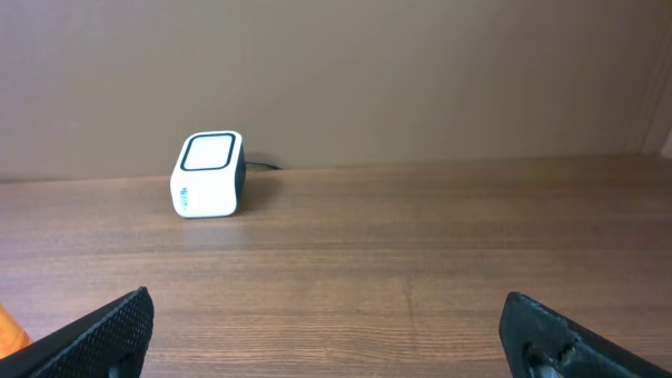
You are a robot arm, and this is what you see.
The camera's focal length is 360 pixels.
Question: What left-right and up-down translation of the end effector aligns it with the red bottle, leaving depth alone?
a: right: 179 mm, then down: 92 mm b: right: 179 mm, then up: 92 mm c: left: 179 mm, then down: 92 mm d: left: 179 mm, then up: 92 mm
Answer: c

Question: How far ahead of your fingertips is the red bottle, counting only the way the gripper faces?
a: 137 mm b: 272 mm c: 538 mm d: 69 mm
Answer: d

